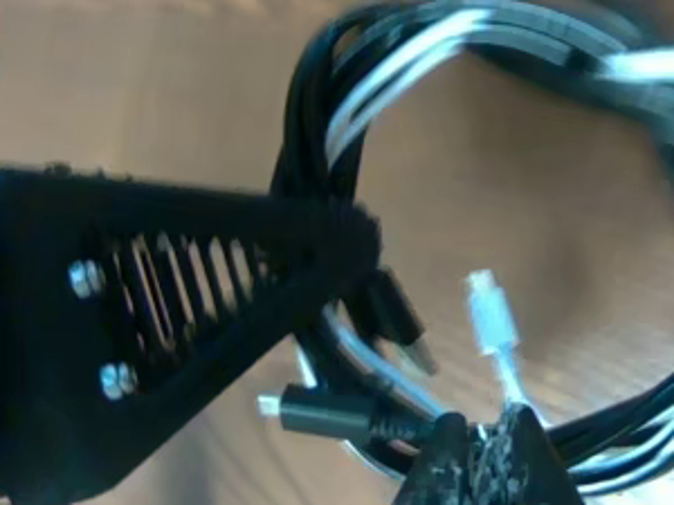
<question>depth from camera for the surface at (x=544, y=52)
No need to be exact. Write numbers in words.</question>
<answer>six inches</answer>
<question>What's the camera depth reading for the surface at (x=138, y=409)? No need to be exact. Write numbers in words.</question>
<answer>six inches</answer>
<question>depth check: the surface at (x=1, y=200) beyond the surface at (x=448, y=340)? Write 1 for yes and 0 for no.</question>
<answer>0</answer>
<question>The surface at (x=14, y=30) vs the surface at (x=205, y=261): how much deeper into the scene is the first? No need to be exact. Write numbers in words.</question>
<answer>twenty-three inches</answer>
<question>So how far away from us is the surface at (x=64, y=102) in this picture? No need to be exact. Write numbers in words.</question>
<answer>twenty-five inches</answer>
